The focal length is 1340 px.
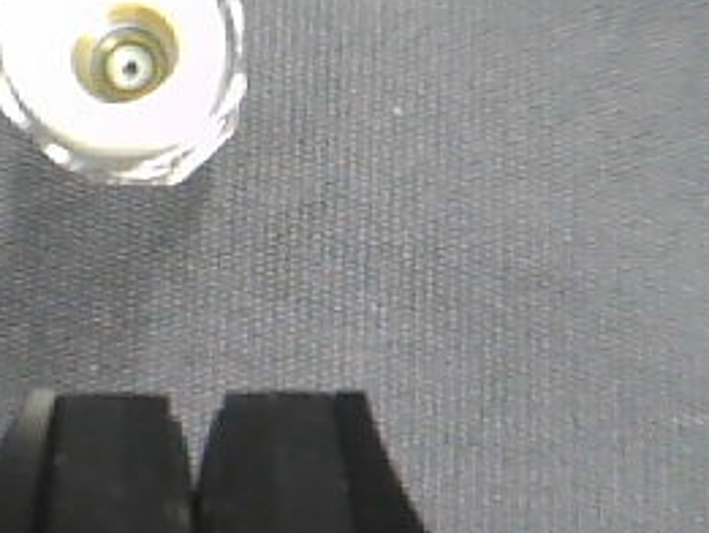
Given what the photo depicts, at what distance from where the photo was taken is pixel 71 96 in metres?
0.212

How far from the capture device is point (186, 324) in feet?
0.959

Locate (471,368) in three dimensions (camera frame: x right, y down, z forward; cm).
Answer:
(2.4, 2.1, 29.9)

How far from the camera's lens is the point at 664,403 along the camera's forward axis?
0.304 metres

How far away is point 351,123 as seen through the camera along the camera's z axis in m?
0.297

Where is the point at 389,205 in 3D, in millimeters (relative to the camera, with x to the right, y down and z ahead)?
(8, -13, 298)

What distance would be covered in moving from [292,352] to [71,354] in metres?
0.047

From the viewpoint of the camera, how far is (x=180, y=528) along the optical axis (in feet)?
0.297

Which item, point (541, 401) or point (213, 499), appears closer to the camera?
point (213, 499)

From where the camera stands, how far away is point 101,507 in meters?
0.091

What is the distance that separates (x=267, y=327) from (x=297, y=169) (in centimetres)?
3.5

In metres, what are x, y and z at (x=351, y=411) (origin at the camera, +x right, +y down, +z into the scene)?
(0.000, 0.011, 0.105)

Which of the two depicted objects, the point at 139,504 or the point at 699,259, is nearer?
the point at 139,504

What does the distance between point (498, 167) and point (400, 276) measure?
0.032 metres

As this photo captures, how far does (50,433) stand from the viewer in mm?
99

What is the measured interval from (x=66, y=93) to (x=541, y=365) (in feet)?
0.436

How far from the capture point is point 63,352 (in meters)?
0.289

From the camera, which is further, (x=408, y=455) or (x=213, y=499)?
(x=408, y=455)

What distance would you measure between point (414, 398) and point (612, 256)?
0.172ft

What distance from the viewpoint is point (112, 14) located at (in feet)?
0.717

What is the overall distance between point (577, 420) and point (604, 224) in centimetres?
4.2
